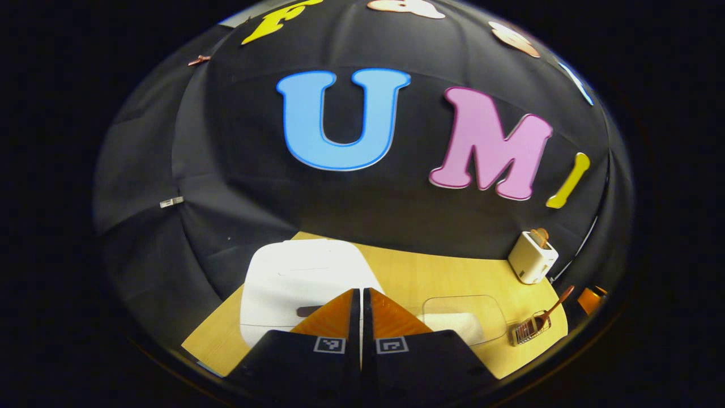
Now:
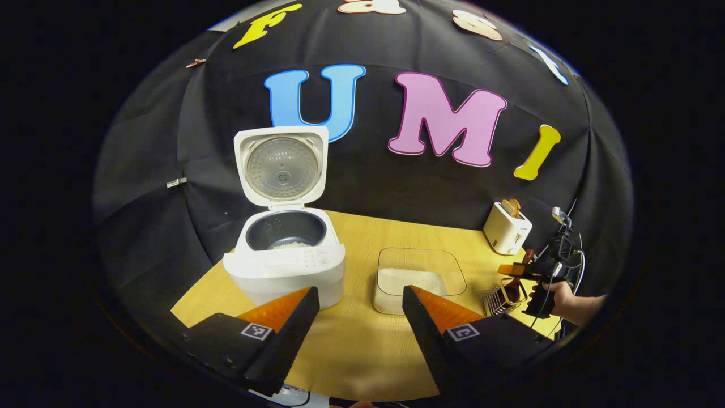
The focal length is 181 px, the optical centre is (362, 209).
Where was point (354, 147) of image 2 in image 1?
[386, 175]
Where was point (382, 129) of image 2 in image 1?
[421, 155]
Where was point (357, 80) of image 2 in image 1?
[399, 91]
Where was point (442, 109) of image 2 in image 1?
[493, 136]
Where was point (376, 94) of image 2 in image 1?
[419, 112]
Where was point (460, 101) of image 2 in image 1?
[510, 126]
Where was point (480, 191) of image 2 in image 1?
[510, 221]
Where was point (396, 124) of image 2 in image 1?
[441, 151]
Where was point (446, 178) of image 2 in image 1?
[482, 211]
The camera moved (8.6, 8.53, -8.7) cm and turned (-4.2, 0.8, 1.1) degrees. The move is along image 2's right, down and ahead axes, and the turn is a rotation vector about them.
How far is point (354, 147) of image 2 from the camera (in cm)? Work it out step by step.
Match in image 1: (386, 175)
Lens distortion: too large to triangulate
Estimated depth ≈ 54.2 cm
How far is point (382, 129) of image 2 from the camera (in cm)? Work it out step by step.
Match in image 1: (421, 155)
Lens distortion: too large to triangulate
Estimated depth ≈ 48.7 cm
